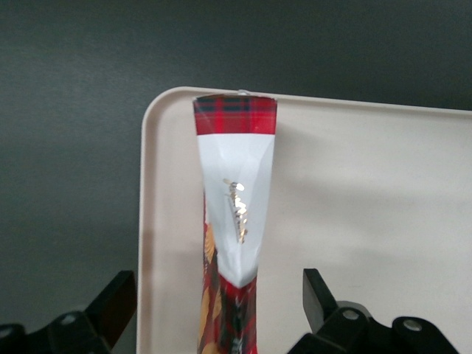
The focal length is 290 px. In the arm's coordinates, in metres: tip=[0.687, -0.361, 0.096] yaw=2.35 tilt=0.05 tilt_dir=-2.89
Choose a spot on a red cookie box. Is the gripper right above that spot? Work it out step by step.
Red cookie box: at (234, 193)
Spot straight below the gripper: (217, 272)
Error right in the image: about 0.009 m
Error up in the image: about 0.052 m
Image right, in the arm's axes = (cos(yaw), sin(yaw)) = (cos(2.35), sin(2.35)) = (-0.703, 0.711)
Image up, in the arm's axes = (-sin(yaw), cos(yaw)) = (-0.711, -0.703)
Move = error right * image right + error up * image up = 0.009 * (-0.703, 0.711) + 0.052 * (-0.711, -0.703) = (-0.043, -0.030) m
Target = tip + move = (0.687, -0.361) + (-0.043, -0.030) = (0.644, -0.391) m
Distance to move = sqrt((-0.043)^2 + (-0.030)^2) = 0.052 m
Lined up (within 0.02 m)? 0.052 >= 0.02, so no
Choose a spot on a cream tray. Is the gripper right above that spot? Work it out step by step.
Cream tray: at (368, 221)
Spot straight below the gripper: (217, 272)
Error right in the image: about 0.130 m
Error up in the image: about 0.004 m
Image right, in the arm's axes = (cos(yaw), sin(yaw)) = (cos(2.35), sin(2.35)) = (-0.703, 0.711)
Image up, in the arm's axes = (-sin(yaw), cos(yaw)) = (-0.711, -0.703)
Move = error right * image right + error up * image up = 0.130 * (-0.703, 0.711) + 0.004 * (-0.711, -0.703) = (-0.094, 0.090) m
Target = tip + move = (0.687, -0.361) + (-0.094, 0.090) = (0.593, -0.271) m
Distance to move = sqrt((-0.094)^2 + 0.090^2) = 0.130 m
Lined up (within 0.02 m)? 0.130 >= 0.02, so no
